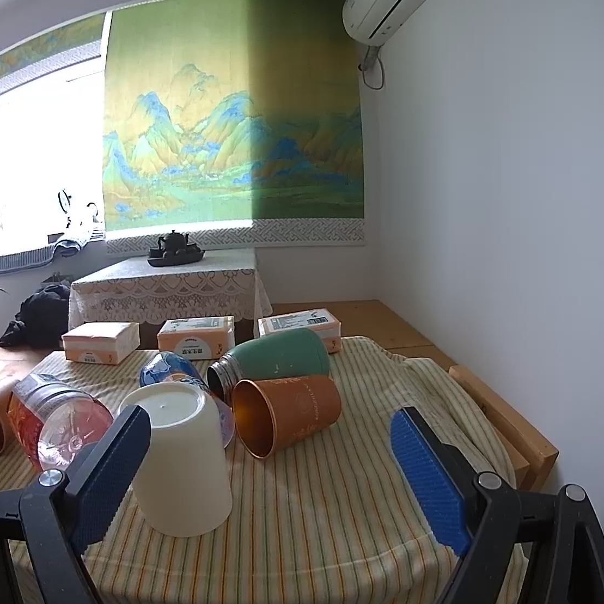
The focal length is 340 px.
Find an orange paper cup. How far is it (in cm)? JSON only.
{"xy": [274, 412], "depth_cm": 25.8}
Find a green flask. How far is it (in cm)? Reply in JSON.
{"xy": [290, 353], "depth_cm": 34.9}
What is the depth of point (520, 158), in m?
0.669
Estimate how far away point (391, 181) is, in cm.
156.3
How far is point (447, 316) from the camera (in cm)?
119.4
